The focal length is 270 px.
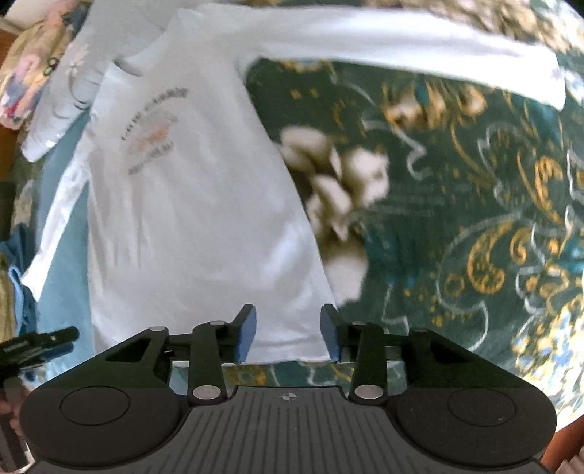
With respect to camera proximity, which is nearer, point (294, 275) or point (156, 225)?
point (294, 275)

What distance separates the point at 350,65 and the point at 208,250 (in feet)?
0.76

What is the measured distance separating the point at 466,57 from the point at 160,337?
33.3 cm

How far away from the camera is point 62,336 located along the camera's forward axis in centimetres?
21.1

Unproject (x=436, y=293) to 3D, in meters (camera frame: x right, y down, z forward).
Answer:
(0.112, 0.033, 0.184)

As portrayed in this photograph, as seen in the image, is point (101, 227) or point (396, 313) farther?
point (101, 227)

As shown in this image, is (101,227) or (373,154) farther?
(101,227)

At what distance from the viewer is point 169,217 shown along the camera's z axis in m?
0.27

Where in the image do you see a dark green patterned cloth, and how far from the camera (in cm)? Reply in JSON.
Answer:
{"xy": [475, 219], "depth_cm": 17.7}

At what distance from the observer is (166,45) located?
0.31 m

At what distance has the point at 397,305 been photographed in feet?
0.63

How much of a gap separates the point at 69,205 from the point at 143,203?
24.2cm

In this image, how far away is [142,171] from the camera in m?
0.30

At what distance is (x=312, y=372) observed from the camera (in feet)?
0.69

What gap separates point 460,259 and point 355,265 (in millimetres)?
84

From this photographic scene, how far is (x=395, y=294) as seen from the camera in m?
0.20

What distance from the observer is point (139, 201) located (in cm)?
29.5

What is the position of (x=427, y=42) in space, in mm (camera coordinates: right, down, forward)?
(144, -215, 196)
